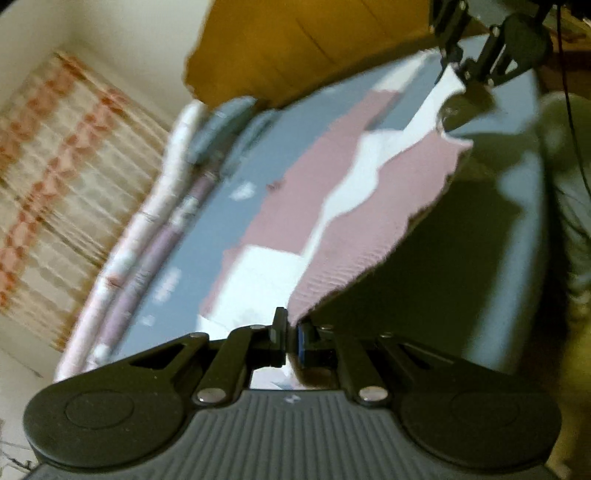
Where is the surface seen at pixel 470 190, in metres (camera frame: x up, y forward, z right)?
(0.068, 0.261, 0.201)

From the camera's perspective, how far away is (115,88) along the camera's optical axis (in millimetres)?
1825

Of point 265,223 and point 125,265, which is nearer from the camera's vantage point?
point 265,223

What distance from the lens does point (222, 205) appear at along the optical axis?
0.889 metres

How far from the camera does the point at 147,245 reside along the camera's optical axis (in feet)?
3.282

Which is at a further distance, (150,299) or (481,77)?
(150,299)

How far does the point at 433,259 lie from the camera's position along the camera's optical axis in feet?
0.832

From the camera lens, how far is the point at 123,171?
2018 mm

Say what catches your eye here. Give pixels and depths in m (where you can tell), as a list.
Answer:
- grey-blue bed sheet (207,255): 0.711 m
- orange-brown wooden headboard (296,48): 0.810 m
- cream curtain (55,155)

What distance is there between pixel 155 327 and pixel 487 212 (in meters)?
0.795

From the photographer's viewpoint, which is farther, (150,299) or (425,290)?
(150,299)

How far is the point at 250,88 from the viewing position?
115.1 centimetres

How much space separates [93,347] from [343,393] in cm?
125.8

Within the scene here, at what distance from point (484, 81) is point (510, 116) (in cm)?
18.8

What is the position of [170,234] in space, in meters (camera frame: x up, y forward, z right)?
(0.063, 1.022, -0.484)

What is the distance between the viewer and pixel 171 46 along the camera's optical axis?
1.329 m

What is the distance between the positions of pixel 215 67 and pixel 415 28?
1058 mm

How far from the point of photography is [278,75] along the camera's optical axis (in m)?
0.981
